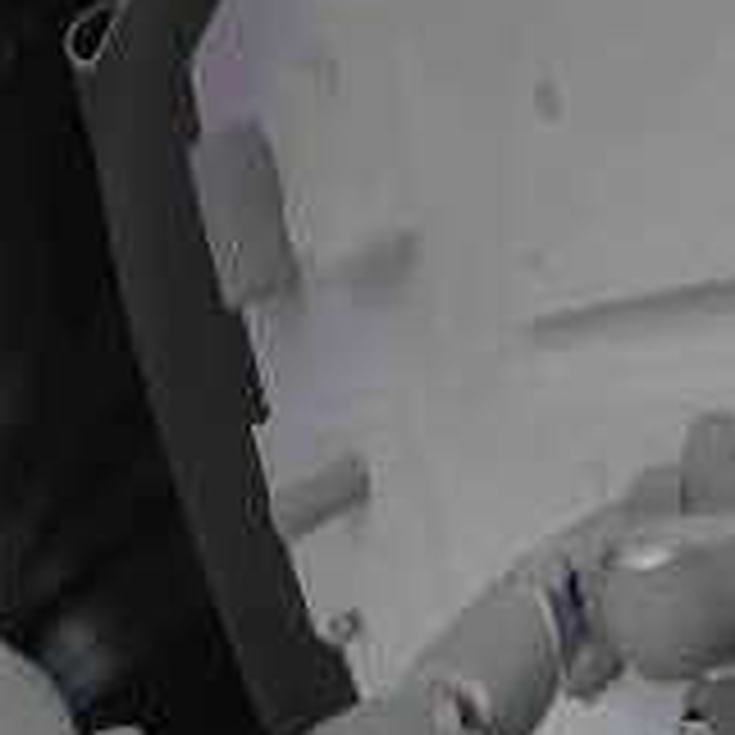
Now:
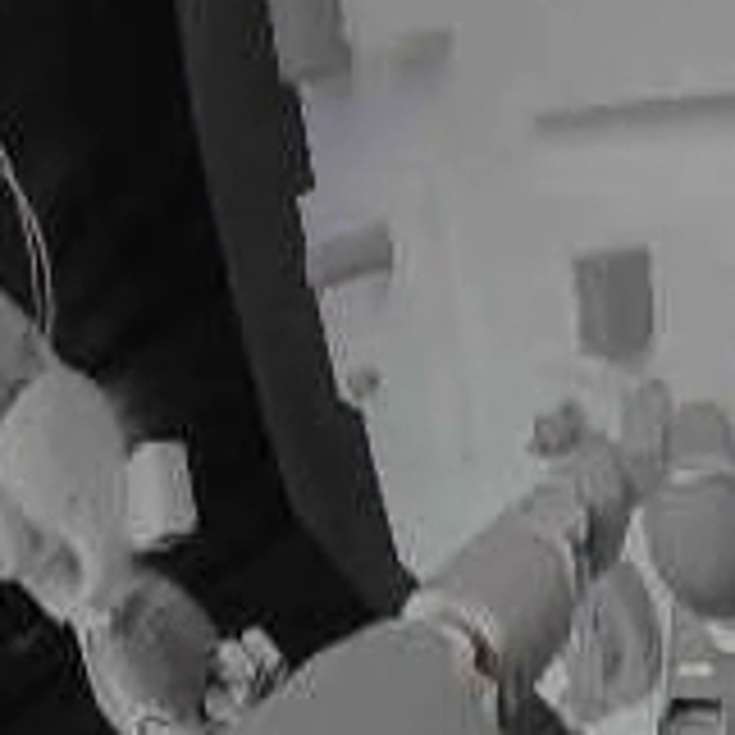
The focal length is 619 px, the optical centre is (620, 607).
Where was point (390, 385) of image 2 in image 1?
[375, 628]
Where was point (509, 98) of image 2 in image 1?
[498, 300]
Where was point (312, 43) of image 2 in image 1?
[255, 260]
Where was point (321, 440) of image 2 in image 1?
[300, 682]
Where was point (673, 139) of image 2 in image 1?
[717, 327]
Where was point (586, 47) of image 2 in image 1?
[599, 231]
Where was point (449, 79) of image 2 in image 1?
[421, 287]
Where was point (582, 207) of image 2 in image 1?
[606, 420]
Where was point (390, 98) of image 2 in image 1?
[350, 315]
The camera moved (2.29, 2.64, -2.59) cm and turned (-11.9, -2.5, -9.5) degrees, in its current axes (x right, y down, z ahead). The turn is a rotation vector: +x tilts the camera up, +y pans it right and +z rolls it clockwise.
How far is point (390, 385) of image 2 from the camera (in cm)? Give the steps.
In image 1: (375, 628)
Lens distortion: too large to triangulate
Estimated depth ≈ 29.3 cm
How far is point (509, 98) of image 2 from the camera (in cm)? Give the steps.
In image 1: (498, 300)
Lens distortion: too large to triangulate
Estimated depth ≈ 17.2 cm
